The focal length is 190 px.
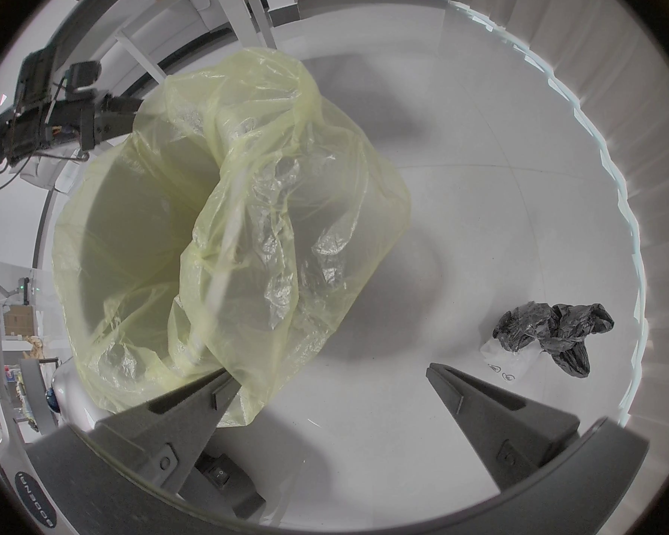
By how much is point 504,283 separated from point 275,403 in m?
0.453

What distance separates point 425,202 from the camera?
1.013ft

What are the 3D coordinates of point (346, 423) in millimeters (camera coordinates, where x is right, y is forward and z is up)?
(21, 272, -264)

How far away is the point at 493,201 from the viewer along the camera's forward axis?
292 mm

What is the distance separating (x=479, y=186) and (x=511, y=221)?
0.091 metres

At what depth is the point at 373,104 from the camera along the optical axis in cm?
35.5

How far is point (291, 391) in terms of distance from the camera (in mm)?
291

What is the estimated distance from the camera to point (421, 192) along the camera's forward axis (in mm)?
312

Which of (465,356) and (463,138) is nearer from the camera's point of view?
(465,356)

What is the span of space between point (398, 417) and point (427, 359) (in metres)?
0.112

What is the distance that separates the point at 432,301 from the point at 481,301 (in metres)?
0.091

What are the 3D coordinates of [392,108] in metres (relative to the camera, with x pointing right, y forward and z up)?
(0.127, 0.348, 0.352)

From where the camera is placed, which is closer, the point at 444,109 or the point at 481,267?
the point at 481,267

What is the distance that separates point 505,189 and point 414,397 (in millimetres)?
424

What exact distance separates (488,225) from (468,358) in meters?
0.233

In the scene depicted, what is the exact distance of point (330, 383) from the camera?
0.939 ft

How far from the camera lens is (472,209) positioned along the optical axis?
0.296m

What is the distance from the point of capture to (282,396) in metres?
0.291

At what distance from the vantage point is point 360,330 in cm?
29.4

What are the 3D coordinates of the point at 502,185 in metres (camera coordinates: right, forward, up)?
(0.335, 0.294, 0.165)

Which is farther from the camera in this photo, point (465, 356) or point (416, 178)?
point (416, 178)
